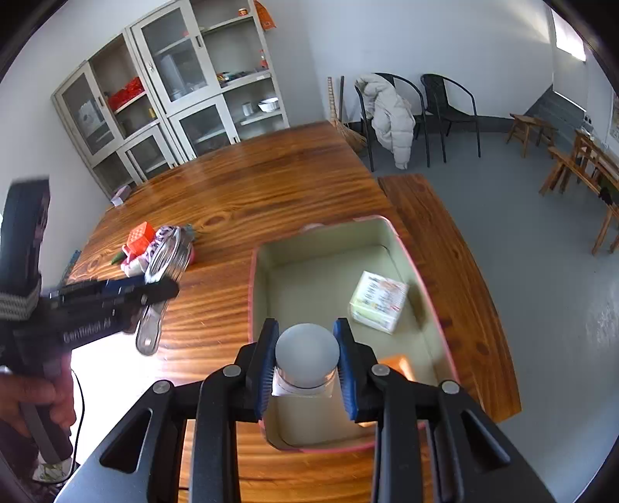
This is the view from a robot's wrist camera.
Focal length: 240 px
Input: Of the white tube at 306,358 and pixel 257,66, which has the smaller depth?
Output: The white tube at 306,358
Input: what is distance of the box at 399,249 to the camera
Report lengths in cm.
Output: 26.6 cm
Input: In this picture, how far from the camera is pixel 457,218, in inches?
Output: 50.5 in
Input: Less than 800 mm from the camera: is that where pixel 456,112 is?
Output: No
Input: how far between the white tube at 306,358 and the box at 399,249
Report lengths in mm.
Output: 212 mm
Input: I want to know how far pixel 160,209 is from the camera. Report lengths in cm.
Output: 56.8 cm
